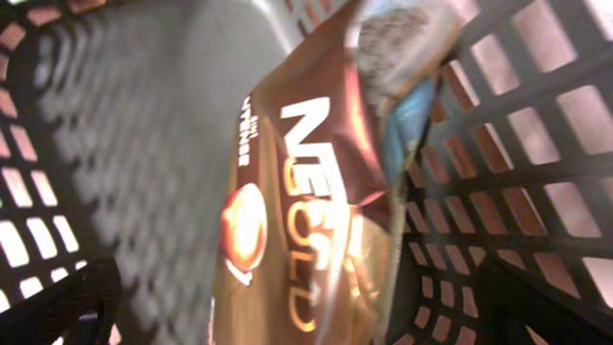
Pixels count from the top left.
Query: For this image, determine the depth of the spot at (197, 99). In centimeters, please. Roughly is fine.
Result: about 27 cm
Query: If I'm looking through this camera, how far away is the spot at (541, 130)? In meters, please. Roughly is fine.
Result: about 0.13 m
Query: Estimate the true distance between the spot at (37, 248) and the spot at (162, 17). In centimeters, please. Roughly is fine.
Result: about 20 cm
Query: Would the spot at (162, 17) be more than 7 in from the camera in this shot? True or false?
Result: true
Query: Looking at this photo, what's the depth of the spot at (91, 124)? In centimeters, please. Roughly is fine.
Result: about 25 cm
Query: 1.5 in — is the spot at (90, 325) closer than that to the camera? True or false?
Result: false
